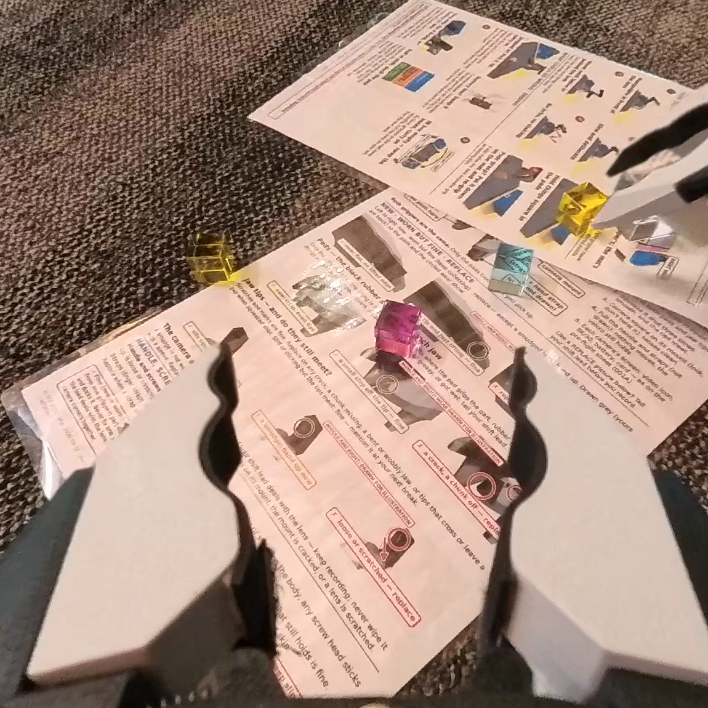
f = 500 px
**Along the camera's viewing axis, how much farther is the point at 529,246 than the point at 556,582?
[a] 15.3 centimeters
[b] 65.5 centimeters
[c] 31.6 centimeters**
[c]

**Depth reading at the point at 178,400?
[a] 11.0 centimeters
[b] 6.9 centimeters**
[a]

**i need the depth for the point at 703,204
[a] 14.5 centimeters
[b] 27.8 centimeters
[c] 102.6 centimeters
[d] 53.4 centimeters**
[b]

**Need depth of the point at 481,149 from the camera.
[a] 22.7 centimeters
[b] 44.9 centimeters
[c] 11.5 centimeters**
[b]

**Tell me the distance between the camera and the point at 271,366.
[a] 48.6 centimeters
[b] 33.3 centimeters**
[b]

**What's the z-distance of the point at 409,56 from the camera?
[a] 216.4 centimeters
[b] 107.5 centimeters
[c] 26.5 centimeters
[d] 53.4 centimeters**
[d]

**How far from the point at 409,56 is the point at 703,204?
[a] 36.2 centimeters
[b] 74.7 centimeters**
[a]

